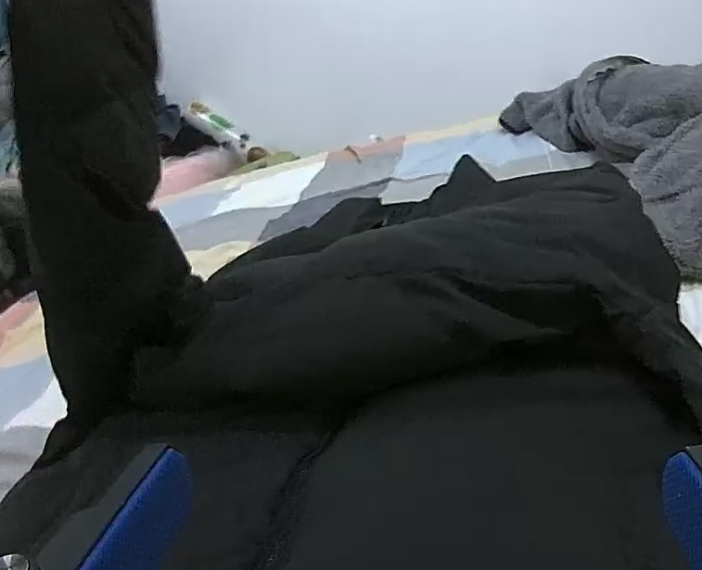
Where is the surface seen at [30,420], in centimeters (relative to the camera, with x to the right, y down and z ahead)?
(-37.6, 15.4, 57.4)

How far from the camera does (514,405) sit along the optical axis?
0.310 meters

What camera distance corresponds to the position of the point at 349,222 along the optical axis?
62.2cm

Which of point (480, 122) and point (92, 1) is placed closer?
point (92, 1)

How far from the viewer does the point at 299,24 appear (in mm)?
1867

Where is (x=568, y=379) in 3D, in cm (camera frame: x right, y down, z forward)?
(12.7, 5.6, 31.4)

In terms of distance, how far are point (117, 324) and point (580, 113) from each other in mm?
598

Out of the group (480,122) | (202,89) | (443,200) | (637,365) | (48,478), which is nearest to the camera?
(637,365)

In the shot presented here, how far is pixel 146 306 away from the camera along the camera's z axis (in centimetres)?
40.5

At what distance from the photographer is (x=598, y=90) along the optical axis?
0.661m

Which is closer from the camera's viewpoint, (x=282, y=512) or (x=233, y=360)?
(x=282, y=512)

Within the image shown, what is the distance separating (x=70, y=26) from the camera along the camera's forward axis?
0.299 metres

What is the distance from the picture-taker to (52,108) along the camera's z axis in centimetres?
31.4

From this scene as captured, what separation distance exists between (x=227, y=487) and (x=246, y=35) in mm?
1939

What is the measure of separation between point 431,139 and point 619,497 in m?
0.846

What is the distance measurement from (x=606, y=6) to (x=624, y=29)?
98mm

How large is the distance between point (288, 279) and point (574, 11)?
1658 mm

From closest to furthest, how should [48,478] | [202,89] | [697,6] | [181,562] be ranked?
1. [181,562]
2. [48,478]
3. [697,6]
4. [202,89]

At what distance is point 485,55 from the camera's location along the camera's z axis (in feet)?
5.757

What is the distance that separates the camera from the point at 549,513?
23.9cm

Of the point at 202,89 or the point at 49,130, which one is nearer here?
the point at 49,130

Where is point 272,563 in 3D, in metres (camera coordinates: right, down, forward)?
(-0.042, 0.138, 0.260)

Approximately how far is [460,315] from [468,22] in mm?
1671
